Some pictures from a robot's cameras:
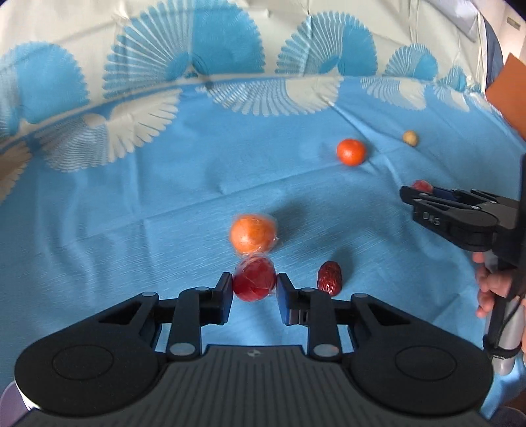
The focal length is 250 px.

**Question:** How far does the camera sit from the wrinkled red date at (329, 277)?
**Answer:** Maybe 19.2 centimetres.

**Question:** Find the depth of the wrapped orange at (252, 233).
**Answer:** Close to 19.7 centimetres.

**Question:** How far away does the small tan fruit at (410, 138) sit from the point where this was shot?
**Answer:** Somewhere near 31.6 centimetres.

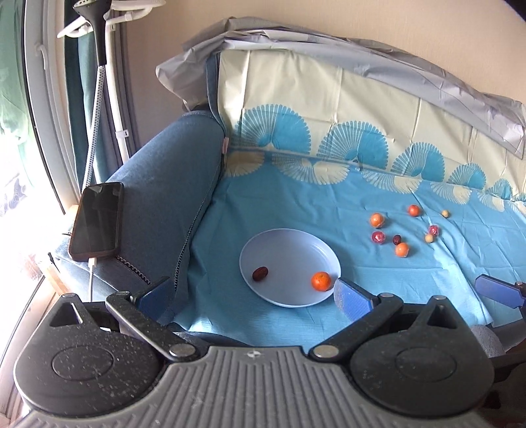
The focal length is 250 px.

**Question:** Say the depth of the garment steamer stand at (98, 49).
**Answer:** Depth: 49.7 centimetres.

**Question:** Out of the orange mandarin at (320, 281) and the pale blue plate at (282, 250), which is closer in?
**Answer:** The orange mandarin is closer.

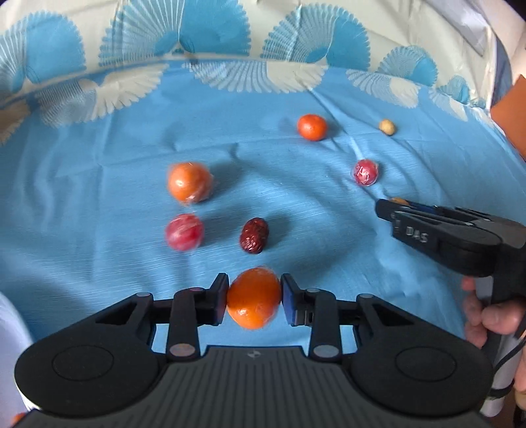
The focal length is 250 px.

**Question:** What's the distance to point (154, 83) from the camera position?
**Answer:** Roughly 32.6 centimetres.

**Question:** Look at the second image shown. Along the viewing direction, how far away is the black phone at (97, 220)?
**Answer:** I'd say 30.2 centimetres.

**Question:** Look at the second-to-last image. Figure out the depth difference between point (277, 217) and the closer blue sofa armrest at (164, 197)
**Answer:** Approximately 18.6 centimetres.

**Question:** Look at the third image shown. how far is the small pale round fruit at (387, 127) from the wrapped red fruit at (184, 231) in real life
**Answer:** ~32.7 centimetres

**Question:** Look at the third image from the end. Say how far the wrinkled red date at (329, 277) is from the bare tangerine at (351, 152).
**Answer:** My estimate is 16.2 centimetres.

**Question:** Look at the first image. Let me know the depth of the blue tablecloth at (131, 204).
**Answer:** I'd estimate 24.0 centimetres.

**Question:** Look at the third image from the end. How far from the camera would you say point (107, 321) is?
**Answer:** Point (107, 321) sits about 7.0 centimetres away.

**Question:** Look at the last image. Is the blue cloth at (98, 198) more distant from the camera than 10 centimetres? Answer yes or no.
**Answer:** yes

